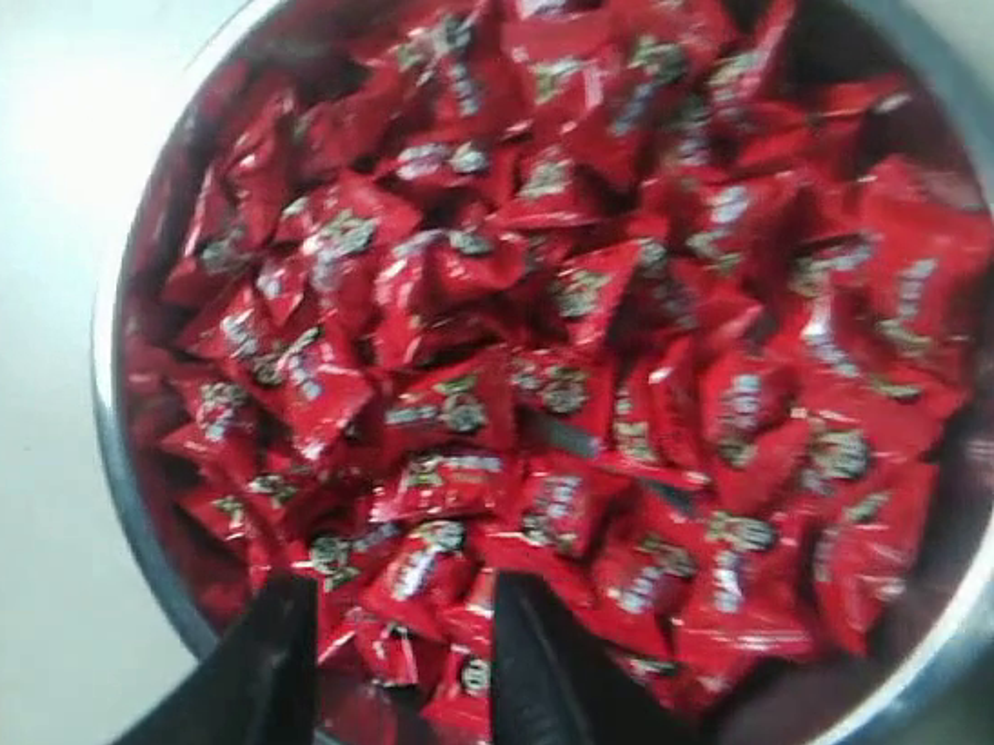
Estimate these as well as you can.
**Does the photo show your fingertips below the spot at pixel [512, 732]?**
No.

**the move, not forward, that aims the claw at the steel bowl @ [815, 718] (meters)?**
Before approaching the steel bowl, the arm must first move 0.086 m to the right and 0.058 m down.

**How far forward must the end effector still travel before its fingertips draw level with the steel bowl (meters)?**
For the fingertips to be even with the steel bowl, the arm must advance 0.052 m.

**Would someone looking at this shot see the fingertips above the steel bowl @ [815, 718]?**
Yes.

